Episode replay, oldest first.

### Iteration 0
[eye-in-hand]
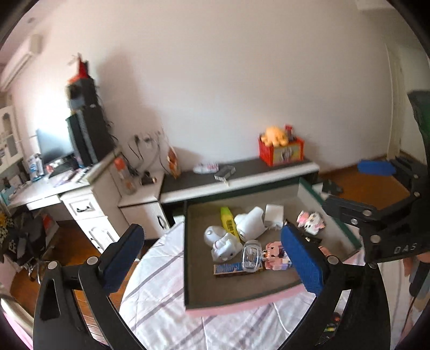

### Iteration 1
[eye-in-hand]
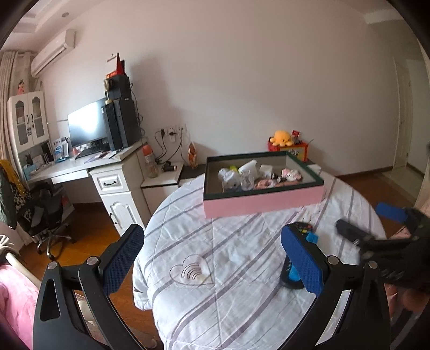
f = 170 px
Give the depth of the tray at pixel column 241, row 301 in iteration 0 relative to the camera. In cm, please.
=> 15.5 cm.
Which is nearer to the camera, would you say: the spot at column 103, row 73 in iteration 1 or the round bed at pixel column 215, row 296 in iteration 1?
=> The round bed at pixel column 215, row 296 in iteration 1.
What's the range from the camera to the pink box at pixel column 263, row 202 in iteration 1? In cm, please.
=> 32.6 cm.
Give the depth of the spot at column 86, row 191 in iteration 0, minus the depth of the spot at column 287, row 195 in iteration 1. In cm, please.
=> 38.0 cm.
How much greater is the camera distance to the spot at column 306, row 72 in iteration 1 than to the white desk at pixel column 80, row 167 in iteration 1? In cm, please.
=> 23.4 cm.
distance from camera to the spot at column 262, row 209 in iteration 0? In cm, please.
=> 35.8 cm.
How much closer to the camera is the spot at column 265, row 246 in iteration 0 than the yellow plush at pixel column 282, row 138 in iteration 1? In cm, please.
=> 96.0 cm.
